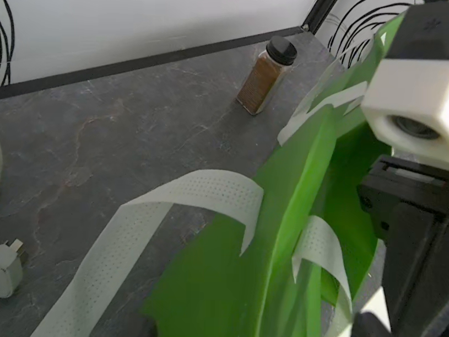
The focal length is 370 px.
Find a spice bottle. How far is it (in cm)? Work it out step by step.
Position in the image: (273, 62)
Edge pixels: (243, 107), (288, 40)
Size in pixels = √((288 - 243)² + (107 - 40)²) = 81 px
Actual size ≈ 11.3 cm
Depth = focal length · actual size / size in pixels = 370 · 11.3 / 81 = 51.6 cm
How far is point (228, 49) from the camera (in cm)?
64.8
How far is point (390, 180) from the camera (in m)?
0.190
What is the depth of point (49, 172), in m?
0.364
